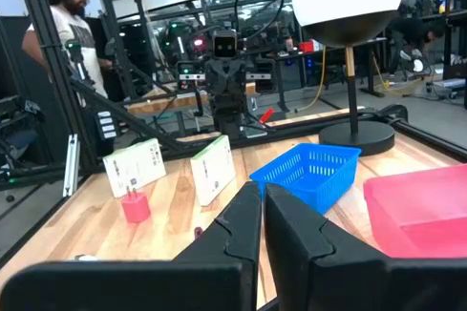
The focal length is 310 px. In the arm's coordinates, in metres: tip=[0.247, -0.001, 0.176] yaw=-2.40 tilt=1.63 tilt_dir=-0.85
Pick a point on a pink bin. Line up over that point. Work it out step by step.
Pink bin: pixel (458, 212)
Going straight down, the gripper lands: below the image
Offset right in the image ≈ 0.228 m
Offset up in the image ≈ 0.237 m
Image right, in the arm's axes = (cos(yaw), sin(yaw)) = (cos(-2.40), sin(-2.40)) = (-0.737, -0.675)
Image up, in the arm's axes = (-sin(yaw), cos(yaw)) = (0.675, -0.737)
Move = offset right · image right + offset up · image up = 0.228 · (-0.737, -0.675) + 0.237 · (0.675, -0.737) = (-0.008, -0.329) m
Target = tip + move = (0.247, -0.001) + (-0.008, -0.329) = (0.239, -0.330) m
Length of the move = √((-0.008)² + (-0.329)²) = 0.329 m
Lined up to begin with (within 0.02 m)? 0.329 ≥ 0.02, so no
